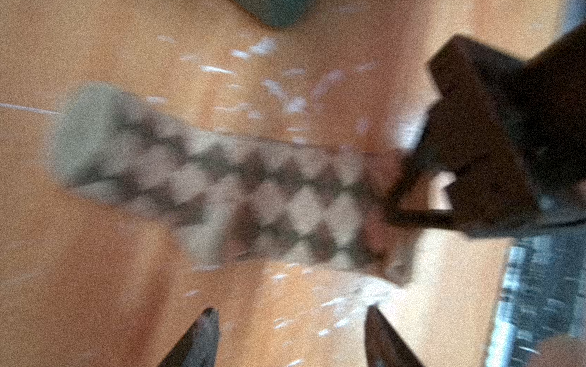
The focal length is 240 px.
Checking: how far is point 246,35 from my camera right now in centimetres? 20
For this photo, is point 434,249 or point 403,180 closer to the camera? point 403,180
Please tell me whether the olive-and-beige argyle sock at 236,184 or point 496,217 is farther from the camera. olive-and-beige argyle sock at 236,184
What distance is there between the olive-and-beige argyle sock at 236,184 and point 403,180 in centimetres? 12
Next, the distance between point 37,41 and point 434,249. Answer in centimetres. 37
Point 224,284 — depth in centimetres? 19
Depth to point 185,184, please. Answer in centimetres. 20
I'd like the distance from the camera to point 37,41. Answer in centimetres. 20
